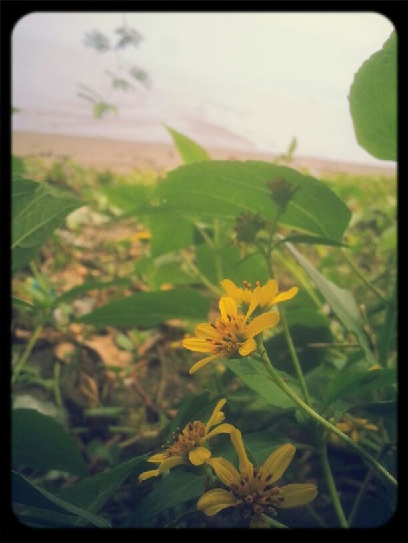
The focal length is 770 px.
[INFO] far object the large green leaf at (253, 196) vs the green stem at (323, 420): The large green leaf
